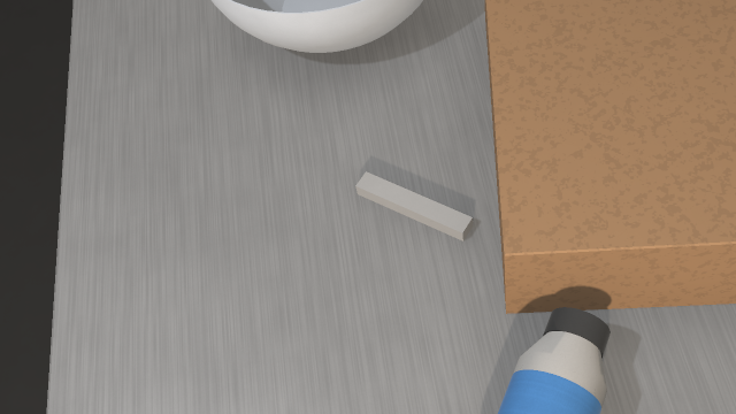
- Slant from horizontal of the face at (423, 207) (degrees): 1
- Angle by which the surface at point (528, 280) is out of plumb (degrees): 0
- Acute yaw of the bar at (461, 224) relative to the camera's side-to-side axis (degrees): 32
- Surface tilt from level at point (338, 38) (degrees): 69
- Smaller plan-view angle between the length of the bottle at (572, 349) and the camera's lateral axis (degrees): 66
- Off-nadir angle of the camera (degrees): 34
